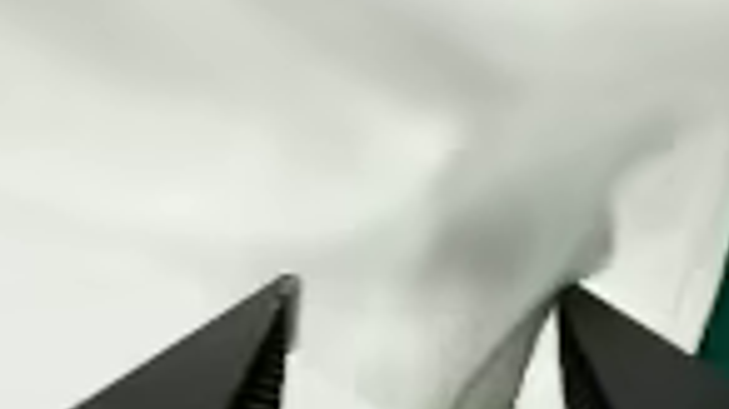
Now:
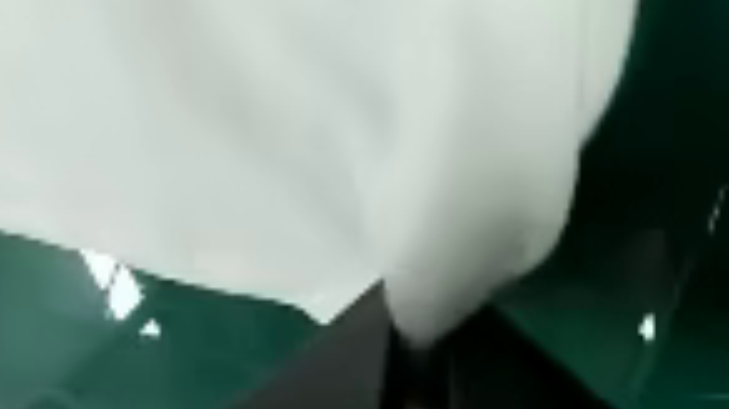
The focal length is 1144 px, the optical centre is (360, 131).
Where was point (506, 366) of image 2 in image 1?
on the gripper
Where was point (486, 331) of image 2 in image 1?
on the gripper
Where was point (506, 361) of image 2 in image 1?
on the gripper
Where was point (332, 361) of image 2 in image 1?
on the gripper
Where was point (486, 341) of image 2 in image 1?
on the gripper
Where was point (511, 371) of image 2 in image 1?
on the gripper
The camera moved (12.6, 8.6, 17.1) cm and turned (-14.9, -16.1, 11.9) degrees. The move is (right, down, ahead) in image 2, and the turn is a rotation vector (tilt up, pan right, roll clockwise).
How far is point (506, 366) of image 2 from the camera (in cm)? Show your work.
Same point in image 1: it moves with the camera, so can't triangulate
Depth by eye ≈ 13.5 cm
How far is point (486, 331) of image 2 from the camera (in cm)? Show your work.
Same point in image 1: it moves with the camera, so can't triangulate
Depth by eye ≈ 14.5 cm
